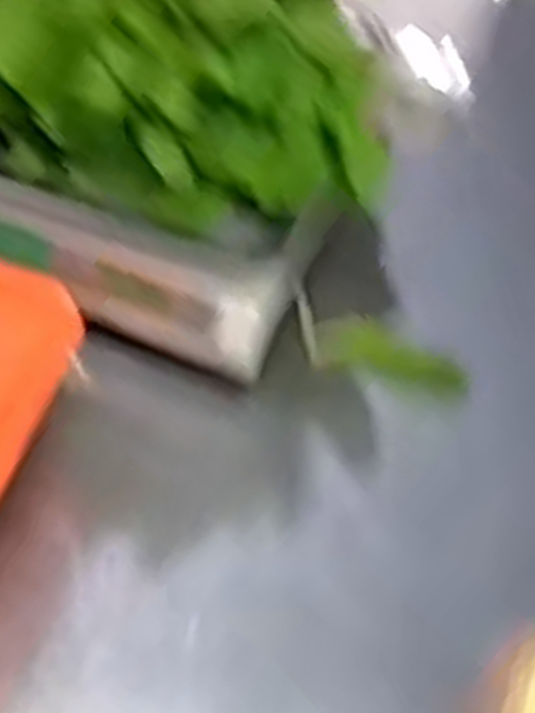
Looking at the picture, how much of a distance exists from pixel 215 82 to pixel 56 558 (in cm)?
30.5

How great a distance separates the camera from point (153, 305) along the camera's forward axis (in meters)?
0.802

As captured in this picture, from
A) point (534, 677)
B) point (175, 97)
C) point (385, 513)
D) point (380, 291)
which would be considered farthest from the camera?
point (380, 291)

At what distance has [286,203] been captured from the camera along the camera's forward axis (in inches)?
30.57

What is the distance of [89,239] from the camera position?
79.0 cm

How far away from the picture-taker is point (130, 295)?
2.625 feet

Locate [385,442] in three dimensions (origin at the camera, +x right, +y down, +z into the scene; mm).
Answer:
(76, 57, 816)

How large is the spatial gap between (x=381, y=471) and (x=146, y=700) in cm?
21.1

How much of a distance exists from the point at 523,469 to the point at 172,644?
27.1cm

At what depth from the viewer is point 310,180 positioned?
2.524 feet

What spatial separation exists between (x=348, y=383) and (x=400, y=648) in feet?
0.601

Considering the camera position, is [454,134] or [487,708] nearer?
[487,708]

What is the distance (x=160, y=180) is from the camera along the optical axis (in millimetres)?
764

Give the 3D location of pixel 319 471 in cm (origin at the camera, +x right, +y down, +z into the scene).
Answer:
(3.3, 7.4, 79.7)

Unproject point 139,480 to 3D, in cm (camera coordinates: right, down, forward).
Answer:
(-8.3, 8.0, 79.0)

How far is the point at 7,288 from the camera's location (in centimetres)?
71.9

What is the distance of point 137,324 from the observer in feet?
2.643

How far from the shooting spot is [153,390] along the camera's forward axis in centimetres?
82.1

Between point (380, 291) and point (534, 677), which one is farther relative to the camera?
point (380, 291)

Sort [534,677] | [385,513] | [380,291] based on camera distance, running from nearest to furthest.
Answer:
[534,677] → [385,513] → [380,291]

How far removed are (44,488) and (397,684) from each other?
0.250 meters

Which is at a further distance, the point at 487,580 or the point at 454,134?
the point at 454,134

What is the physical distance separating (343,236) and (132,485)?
227 millimetres
